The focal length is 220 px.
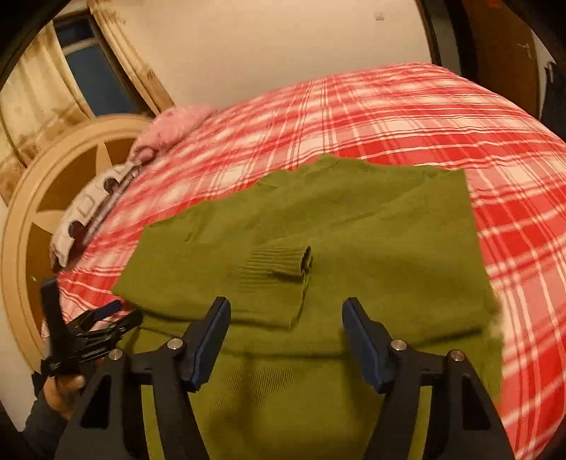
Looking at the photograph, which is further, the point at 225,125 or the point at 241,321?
the point at 225,125

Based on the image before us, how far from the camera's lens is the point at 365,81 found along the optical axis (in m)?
0.618

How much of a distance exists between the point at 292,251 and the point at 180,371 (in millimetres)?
142

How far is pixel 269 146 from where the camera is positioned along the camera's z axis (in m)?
0.428

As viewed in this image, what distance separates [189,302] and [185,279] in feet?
0.144

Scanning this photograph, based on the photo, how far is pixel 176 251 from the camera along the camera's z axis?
288 millimetres

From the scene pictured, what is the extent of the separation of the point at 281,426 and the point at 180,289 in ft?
0.603

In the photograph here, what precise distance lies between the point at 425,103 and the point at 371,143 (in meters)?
0.263

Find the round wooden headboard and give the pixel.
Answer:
(46, 198)

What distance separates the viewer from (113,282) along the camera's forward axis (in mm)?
326

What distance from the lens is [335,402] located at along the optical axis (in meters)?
0.112

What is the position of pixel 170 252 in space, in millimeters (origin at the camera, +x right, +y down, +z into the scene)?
(-170, 13, 290)

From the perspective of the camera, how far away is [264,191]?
29.9 cm

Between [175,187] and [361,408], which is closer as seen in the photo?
[361,408]

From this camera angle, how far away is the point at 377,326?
0.086 metres

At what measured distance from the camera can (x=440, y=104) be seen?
32.7 centimetres

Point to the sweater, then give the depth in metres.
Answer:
[388,248], 0.157 metres

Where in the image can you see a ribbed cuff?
(279, 262)

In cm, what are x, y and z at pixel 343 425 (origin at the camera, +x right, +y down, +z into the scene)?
(3.7, 11.7, 10.0)

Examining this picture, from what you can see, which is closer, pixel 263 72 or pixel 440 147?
pixel 440 147
